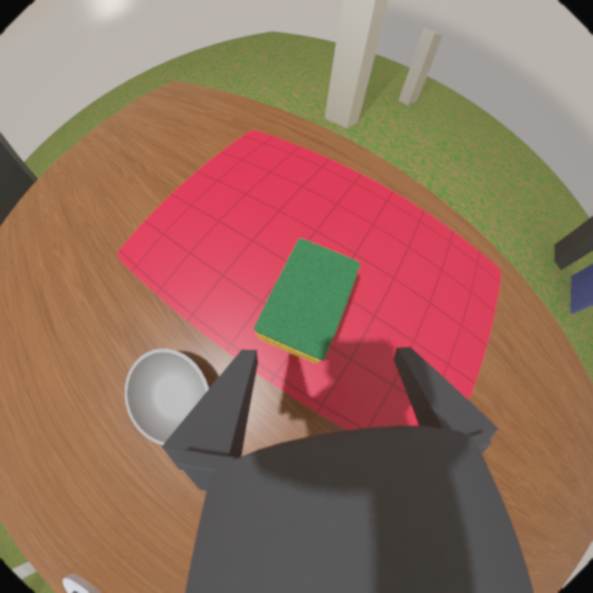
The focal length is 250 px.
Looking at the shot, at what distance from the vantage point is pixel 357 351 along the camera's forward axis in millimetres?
217

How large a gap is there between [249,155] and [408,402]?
0.357m

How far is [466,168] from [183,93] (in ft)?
6.748

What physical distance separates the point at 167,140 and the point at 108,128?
243 mm

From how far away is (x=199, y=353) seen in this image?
0.211m

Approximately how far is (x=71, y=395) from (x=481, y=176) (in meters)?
2.488

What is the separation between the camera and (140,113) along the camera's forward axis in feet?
1.181

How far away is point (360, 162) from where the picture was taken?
0.306 metres

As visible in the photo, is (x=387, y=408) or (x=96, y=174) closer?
(x=387, y=408)

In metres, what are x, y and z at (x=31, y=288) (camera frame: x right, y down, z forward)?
(-0.408, -0.012, 0.217)

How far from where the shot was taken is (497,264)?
264 mm

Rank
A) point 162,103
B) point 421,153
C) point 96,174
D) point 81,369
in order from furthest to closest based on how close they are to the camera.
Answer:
point 421,153 → point 162,103 → point 96,174 → point 81,369

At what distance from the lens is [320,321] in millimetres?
184

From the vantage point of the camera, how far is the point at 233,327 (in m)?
0.219

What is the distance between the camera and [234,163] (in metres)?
0.291

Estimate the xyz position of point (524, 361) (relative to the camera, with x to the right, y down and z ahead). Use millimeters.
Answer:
(304, 87, 219)

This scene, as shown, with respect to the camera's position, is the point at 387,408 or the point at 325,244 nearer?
the point at 387,408
